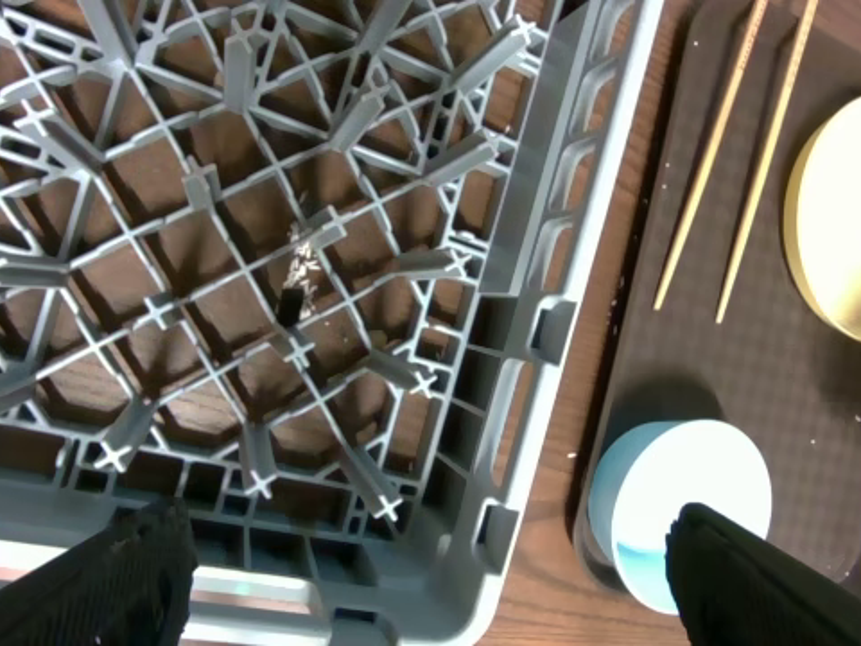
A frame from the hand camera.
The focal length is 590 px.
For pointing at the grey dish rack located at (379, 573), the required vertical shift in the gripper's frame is down.
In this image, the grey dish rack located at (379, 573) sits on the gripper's left.
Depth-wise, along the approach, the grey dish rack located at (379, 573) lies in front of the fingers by 13.4 cm.
